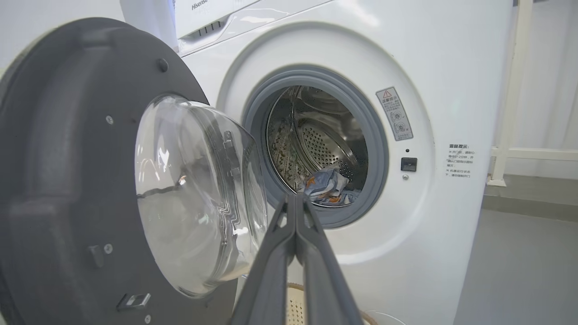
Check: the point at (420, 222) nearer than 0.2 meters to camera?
no
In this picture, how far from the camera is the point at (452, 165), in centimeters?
~29 centimeters
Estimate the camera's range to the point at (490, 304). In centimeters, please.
~54 centimeters
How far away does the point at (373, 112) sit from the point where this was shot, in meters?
~0.35 meters
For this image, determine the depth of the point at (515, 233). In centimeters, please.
~78 centimeters
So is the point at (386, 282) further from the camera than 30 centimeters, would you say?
yes
